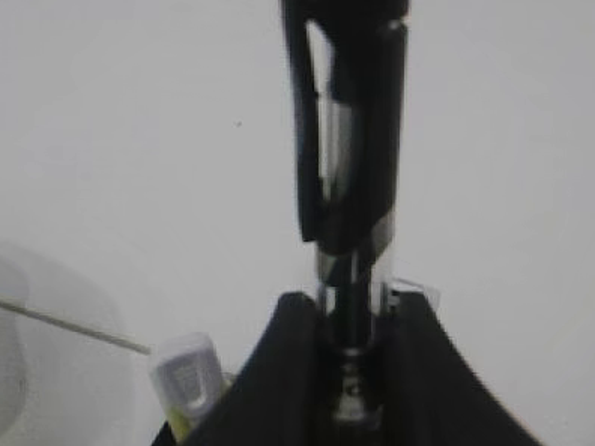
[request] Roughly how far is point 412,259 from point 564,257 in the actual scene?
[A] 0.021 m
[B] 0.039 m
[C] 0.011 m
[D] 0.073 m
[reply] D
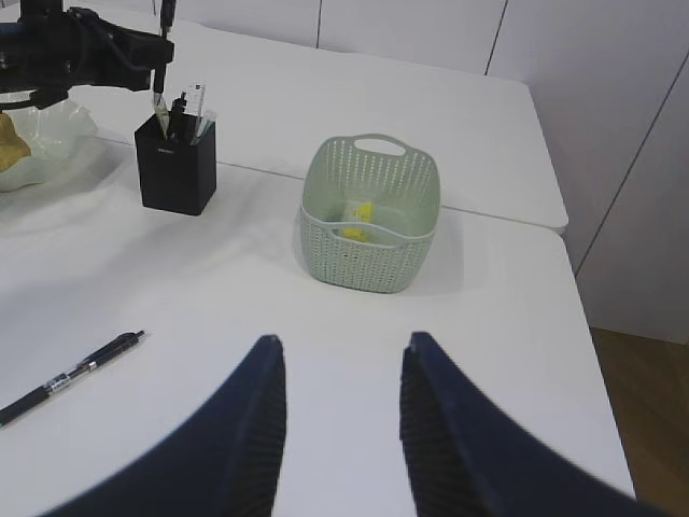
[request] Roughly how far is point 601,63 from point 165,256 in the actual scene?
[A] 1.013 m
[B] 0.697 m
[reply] A
